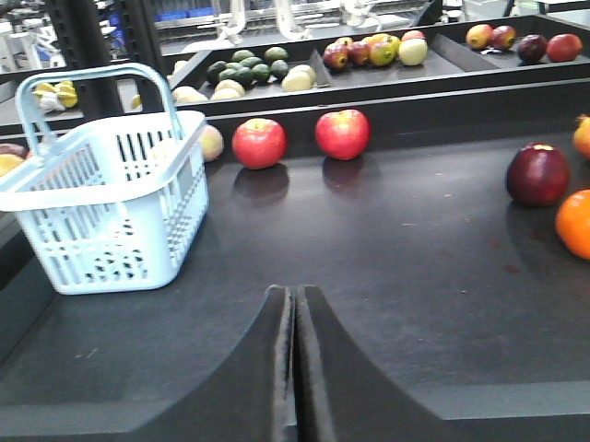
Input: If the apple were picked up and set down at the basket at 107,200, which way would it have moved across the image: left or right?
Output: Left.
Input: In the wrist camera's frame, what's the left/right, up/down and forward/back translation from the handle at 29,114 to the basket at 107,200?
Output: Right by 131 mm, then down by 106 mm, then back by 93 mm.
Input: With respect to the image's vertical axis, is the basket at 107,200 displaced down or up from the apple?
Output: Down.
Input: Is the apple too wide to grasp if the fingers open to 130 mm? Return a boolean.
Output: False
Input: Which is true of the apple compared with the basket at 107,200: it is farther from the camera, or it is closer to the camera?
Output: Farther.
